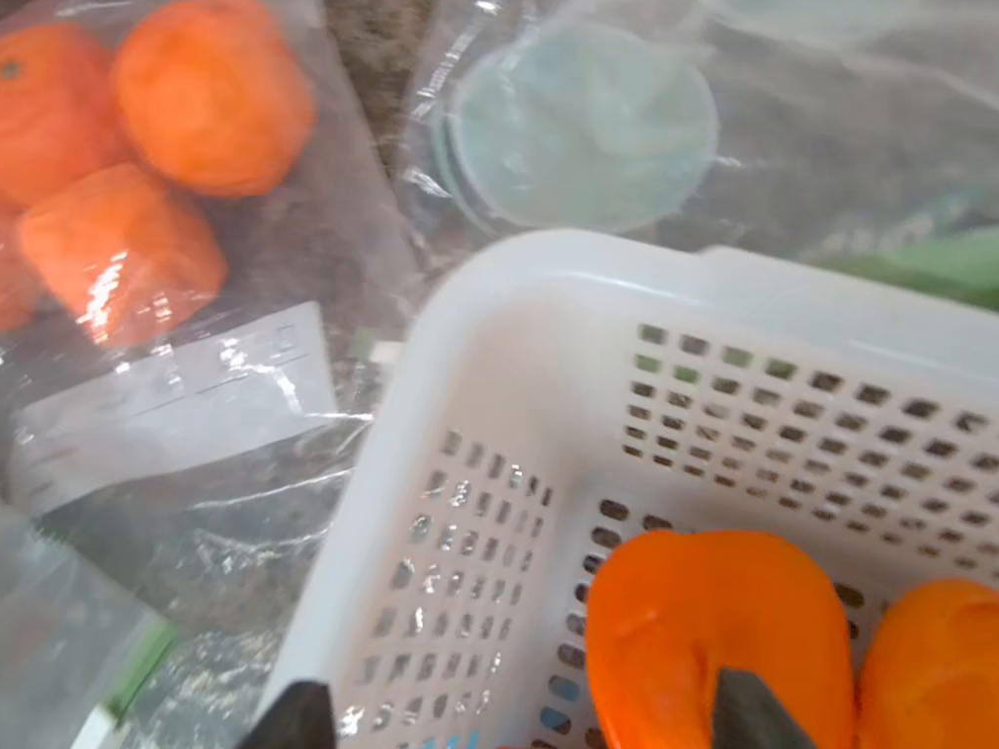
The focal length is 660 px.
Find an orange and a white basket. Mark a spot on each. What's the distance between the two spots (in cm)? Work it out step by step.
Orange: pixel (700, 603), depth ≈ 16.1 cm
White basket: pixel (627, 389), depth ≈ 18.6 cm
Gap across the image ≈ 4.8 cm
Depth gap = 18.6 − 16.1 = 2.5 cm
Straight-line distance = √(gap across the image² + depth gap²) = √(4.8² + 2.5²) = 5.4 cm
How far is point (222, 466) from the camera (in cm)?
27.2
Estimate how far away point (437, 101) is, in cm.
30.2
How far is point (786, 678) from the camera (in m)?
0.153
